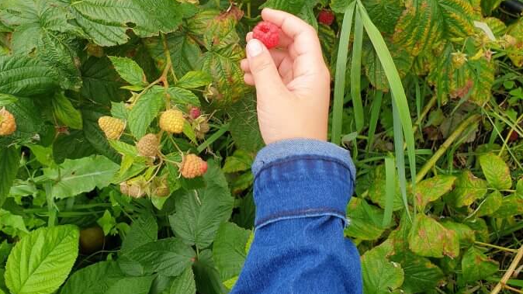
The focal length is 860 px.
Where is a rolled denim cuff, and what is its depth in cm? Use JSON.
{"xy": [302, 181], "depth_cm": 76.8}
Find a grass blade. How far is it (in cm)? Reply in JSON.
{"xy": [341, 75], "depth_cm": 87.2}
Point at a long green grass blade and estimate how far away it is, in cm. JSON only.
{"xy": [391, 79], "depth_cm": 85.7}
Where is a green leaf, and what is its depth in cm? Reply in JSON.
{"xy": [434, 4], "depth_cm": 94.3}
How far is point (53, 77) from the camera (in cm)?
83.0
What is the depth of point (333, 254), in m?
0.755
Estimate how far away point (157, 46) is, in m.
0.928
